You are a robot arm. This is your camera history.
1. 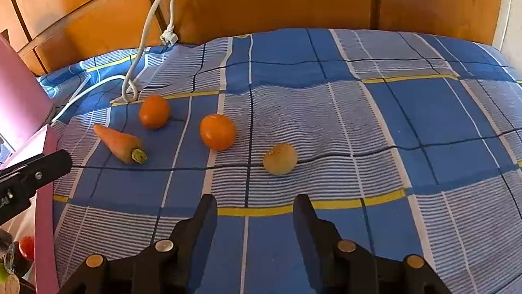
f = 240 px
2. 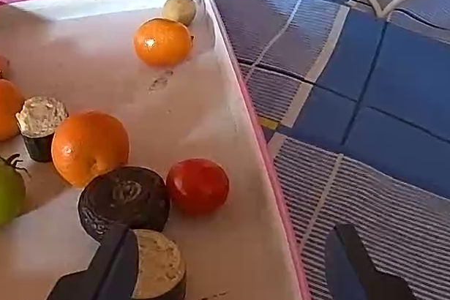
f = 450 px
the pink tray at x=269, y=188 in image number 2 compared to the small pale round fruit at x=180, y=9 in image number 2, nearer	the pink tray
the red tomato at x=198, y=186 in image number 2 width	0.029 meters
